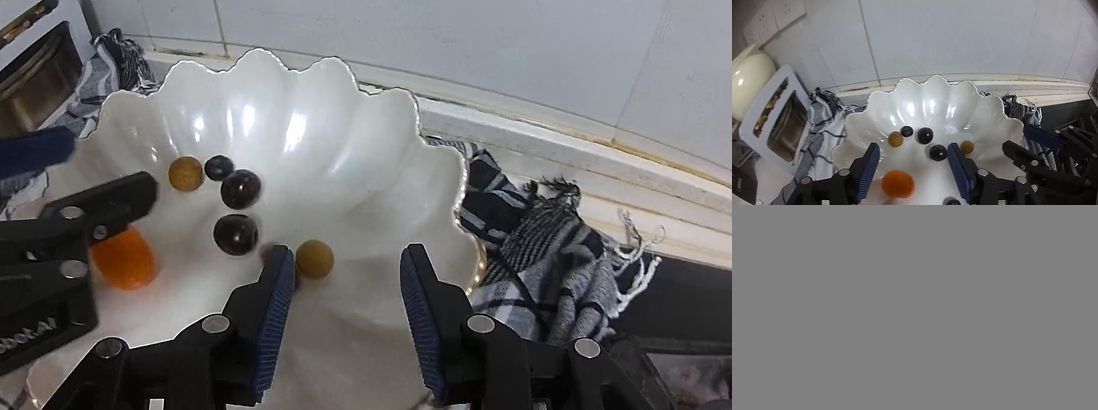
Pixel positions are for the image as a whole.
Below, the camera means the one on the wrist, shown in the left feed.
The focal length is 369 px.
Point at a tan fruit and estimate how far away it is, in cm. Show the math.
Location: (315, 258)
Edges: (314, 239), (314, 280)
Apparent size = 280 - 239 = 41 px
True size ≈ 2.4 cm
Depth = focal length · true size / apparent size = 369 · 2.4 / 41 = 21.6 cm
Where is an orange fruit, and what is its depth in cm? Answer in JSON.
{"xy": [127, 261], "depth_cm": 18.7}
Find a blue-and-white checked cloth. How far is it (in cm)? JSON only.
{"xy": [537, 251], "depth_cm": 19.5}
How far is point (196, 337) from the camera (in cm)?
6.9
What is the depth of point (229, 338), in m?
0.07
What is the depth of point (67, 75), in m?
0.33
